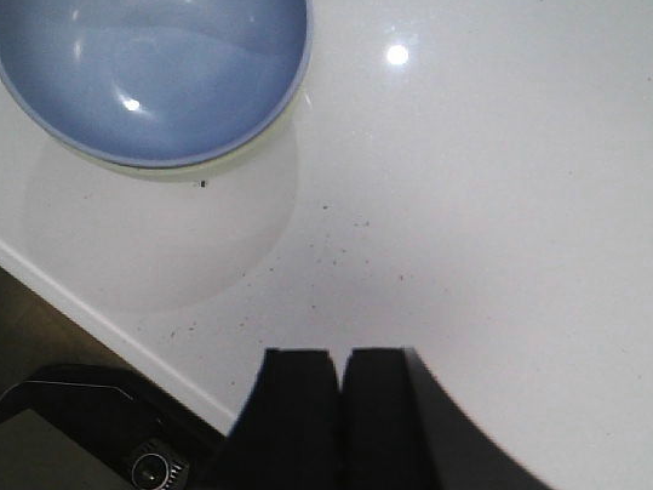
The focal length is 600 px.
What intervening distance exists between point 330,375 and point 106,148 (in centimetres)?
20.4

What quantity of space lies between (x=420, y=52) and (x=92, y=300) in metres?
0.219

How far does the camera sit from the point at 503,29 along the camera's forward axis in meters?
0.339

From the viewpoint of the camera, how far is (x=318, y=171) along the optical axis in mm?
315

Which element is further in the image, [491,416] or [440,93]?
[440,93]

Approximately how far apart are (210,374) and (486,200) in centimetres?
16.5

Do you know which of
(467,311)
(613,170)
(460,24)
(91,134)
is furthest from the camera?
(460,24)

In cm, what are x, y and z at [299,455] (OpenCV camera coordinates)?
(-0.4, 2.8, 8.1)

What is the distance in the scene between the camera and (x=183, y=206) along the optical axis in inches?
12.12

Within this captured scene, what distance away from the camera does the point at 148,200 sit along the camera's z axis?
308mm

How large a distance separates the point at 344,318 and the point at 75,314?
0.131 metres

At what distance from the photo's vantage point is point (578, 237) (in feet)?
1.012

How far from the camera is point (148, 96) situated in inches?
12.05

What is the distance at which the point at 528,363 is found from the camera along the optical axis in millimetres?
292

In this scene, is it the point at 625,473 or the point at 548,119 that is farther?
the point at 548,119

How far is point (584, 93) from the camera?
12.96 inches

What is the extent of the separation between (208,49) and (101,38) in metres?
0.053

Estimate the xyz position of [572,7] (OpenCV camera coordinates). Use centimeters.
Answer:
(14.2, -13.6, 34.3)

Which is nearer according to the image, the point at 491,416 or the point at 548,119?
the point at 491,416

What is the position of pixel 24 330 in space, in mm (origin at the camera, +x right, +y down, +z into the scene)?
(-559, 158, 1121)

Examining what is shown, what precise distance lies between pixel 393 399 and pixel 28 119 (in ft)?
0.960

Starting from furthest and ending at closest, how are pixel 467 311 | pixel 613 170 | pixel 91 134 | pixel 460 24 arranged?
pixel 460 24 > pixel 613 170 > pixel 467 311 > pixel 91 134

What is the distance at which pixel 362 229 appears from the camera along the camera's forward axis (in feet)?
1.008
